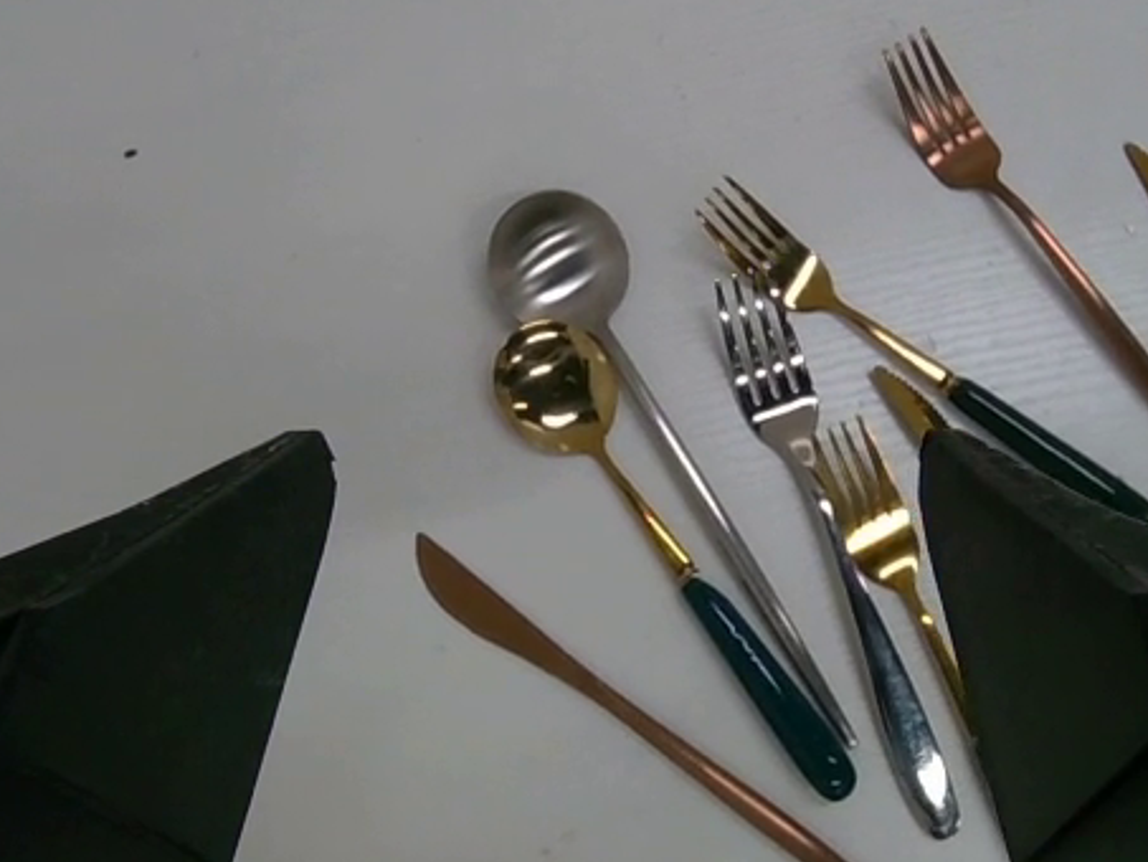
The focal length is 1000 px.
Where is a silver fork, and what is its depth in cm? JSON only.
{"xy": [776, 391], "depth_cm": 34.6}
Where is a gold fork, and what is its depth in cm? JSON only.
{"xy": [961, 153], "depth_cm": 36.9}
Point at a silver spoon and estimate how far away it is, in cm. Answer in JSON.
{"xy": [556, 259], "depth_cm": 33.9}
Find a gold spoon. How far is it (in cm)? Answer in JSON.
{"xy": [556, 381], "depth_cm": 32.7}
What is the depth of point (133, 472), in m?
0.341
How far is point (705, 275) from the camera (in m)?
0.360
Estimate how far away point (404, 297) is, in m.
0.358
